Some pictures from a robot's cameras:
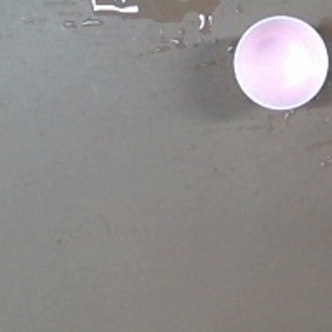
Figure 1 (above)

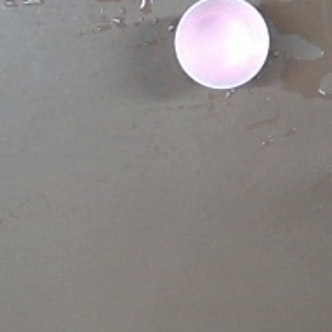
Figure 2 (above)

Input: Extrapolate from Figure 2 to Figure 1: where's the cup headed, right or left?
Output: right
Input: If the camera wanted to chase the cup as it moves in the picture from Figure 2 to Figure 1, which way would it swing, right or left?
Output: right
